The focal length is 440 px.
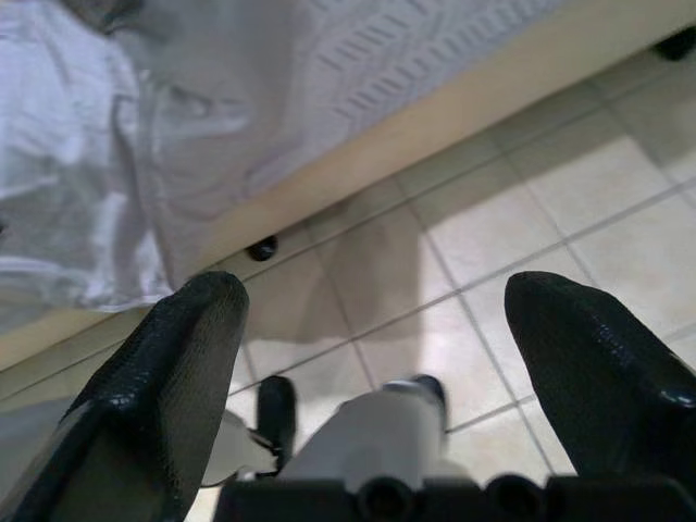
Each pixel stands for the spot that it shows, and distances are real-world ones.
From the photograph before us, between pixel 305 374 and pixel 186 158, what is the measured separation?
0.415 m

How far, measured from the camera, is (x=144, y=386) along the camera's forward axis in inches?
2.40

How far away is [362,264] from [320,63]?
357 millimetres

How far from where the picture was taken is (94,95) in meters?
0.346

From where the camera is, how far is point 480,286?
679 millimetres

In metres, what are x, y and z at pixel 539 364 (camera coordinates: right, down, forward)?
(0.040, 0.022, 0.089)

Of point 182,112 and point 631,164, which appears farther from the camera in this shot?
point 631,164

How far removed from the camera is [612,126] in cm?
70.4

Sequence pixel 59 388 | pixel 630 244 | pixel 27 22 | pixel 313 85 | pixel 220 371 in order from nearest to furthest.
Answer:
pixel 220 371 → pixel 27 22 → pixel 313 85 → pixel 630 244 → pixel 59 388

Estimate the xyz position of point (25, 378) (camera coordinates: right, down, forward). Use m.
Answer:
(-0.591, 0.227, 0.811)

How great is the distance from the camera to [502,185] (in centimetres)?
71.3

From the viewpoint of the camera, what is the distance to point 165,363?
6.5 cm

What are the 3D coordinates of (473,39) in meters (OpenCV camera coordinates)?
(0.144, -0.243, 0.490)

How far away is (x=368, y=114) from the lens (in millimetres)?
528

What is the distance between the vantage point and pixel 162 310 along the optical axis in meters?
0.078

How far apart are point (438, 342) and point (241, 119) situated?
1.402 ft

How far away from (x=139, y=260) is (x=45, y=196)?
0.365 ft

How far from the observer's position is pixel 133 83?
34.8cm

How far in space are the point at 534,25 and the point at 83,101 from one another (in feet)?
1.576

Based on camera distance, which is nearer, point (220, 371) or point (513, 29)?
point (220, 371)

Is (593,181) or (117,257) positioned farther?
(593,181)

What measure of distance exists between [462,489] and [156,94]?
38.3cm

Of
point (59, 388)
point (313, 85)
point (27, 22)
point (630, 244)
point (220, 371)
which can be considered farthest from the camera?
point (59, 388)
